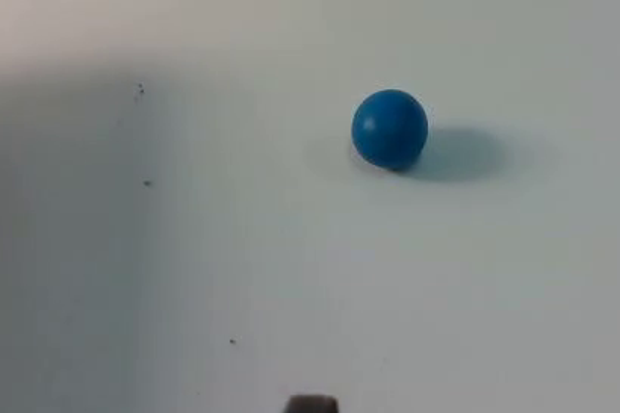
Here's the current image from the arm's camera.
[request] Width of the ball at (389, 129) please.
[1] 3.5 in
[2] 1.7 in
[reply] [2]
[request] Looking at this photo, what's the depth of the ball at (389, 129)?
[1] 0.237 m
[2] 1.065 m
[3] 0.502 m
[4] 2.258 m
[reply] [3]
